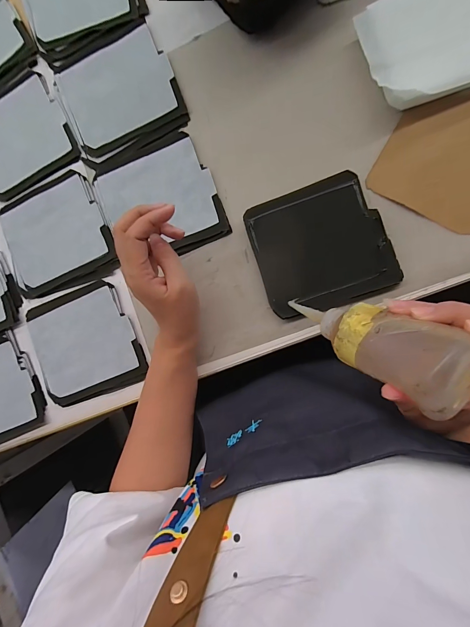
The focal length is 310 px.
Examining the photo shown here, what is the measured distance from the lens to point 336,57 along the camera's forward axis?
1.107 ft

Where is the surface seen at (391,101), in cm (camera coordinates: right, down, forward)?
(16.5, -22.3, 32.7)

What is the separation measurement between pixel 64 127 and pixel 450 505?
53.1 centimetres

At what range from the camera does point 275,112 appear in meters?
0.36

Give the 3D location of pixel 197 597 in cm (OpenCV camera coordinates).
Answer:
(-2.1, 15.8, 17.3)

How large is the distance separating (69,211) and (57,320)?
0.14 m

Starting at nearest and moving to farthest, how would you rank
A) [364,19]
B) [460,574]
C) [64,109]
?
1. [460,574]
2. [364,19]
3. [64,109]

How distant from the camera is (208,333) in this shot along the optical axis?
1.207 feet

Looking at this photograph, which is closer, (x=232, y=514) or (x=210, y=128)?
(x=232, y=514)

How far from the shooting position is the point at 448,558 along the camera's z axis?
16.5cm

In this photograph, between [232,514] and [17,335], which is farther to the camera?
[17,335]

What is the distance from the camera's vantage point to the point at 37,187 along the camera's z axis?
16.01 inches

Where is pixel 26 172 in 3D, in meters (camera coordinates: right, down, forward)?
(-0.268, -0.181, 0.399)

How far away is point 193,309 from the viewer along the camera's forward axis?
311 mm

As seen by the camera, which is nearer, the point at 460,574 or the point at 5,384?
the point at 460,574

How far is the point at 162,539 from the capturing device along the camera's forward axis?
0.22 meters

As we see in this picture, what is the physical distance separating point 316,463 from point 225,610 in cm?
9.9

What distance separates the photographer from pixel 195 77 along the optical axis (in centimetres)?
36.3

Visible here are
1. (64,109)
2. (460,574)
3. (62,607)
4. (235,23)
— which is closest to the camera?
(460,574)

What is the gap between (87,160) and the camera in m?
0.39

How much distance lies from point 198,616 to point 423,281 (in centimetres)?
33.6

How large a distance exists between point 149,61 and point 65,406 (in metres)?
0.44

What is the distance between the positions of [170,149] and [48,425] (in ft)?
1.25
